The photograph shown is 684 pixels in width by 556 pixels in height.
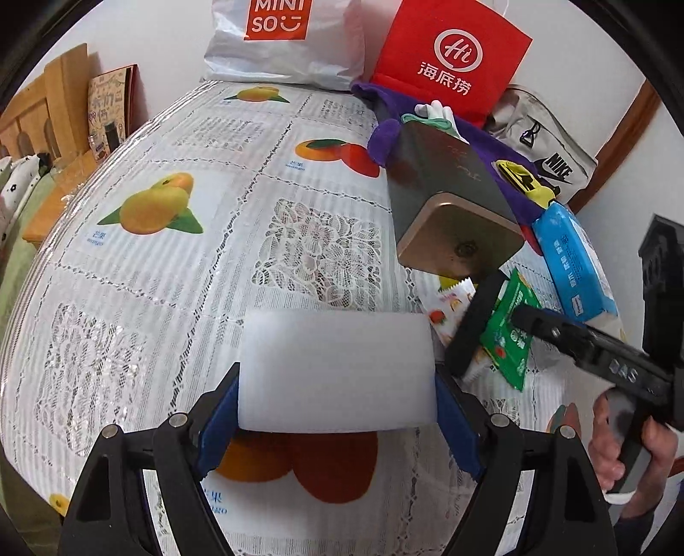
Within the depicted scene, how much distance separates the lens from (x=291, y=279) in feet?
0.486

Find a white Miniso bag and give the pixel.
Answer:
(277, 39)

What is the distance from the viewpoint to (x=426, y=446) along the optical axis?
12.0 centimetres

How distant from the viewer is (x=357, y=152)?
23.5 cm

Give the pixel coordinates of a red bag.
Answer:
(449, 64)

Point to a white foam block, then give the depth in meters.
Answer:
(338, 373), 0.097 meters

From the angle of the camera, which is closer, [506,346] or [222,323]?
[222,323]

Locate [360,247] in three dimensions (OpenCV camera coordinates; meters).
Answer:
(0.015, -0.033, 0.176)

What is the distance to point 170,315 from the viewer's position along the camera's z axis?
0.389ft

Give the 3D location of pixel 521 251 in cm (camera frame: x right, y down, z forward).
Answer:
(21.3, -5.3, 24.8)

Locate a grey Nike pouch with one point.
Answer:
[551,157]

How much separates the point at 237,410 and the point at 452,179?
0.169 m

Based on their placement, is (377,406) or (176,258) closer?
(377,406)

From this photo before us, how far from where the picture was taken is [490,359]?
0.161 m

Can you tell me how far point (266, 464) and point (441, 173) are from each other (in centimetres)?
19.0

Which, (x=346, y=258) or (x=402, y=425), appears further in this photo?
(x=346, y=258)

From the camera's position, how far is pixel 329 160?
217 millimetres

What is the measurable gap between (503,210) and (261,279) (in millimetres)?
163

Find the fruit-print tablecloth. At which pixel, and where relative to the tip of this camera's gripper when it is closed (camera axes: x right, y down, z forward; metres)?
(180, 278), offset (-0.089, -0.046, -0.001)

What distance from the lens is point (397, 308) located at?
0.521ft

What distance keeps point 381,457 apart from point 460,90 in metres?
0.521

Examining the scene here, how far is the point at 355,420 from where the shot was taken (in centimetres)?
9.0
